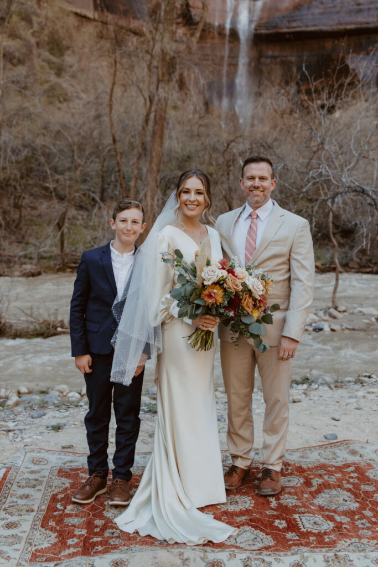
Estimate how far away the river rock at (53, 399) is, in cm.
603.5
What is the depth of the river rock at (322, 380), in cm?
675.4
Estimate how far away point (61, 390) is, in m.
6.53
